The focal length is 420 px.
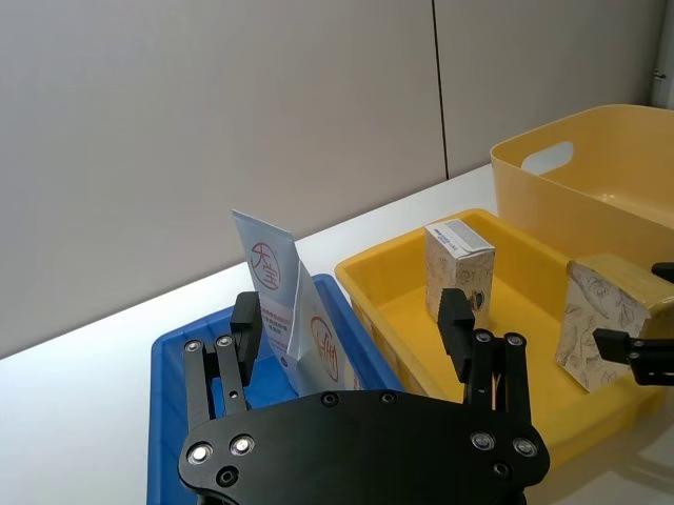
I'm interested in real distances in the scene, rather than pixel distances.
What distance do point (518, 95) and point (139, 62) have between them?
1.789 feet

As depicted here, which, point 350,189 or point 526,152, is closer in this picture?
point 526,152

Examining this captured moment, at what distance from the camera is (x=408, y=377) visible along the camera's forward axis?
303mm

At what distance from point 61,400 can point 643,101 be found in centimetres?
102.1

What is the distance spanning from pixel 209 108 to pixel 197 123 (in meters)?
0.02

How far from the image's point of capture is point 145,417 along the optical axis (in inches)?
15.67

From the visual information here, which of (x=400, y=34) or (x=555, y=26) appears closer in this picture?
(x=400, y=34)

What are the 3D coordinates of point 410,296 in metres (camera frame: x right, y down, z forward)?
(0.080, 0.046, 0.452)

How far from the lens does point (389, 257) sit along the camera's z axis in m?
0.42

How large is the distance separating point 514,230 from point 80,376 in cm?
49.2

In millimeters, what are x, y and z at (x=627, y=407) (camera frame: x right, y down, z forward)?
(170, 90, 239)

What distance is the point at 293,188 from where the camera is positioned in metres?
0.58

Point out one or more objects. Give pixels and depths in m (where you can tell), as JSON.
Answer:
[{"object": "shorter pouch", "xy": [321, 341]}, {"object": "taller pouch", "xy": [265, 269], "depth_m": 0.281}]

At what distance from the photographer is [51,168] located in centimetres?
45.0

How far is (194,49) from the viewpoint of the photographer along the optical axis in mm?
456

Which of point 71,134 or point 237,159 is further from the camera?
point 237,159

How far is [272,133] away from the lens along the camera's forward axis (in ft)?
1.75

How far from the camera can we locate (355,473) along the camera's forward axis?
0.10m
